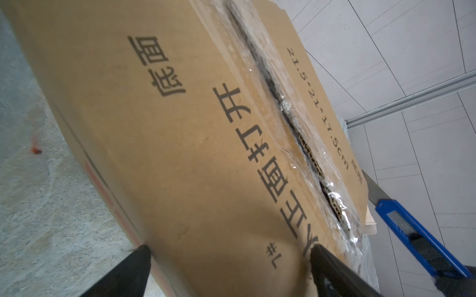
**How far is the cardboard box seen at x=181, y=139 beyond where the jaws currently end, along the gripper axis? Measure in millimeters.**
8 mm

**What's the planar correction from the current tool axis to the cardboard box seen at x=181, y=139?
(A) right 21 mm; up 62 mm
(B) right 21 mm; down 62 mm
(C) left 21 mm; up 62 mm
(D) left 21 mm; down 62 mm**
(C)

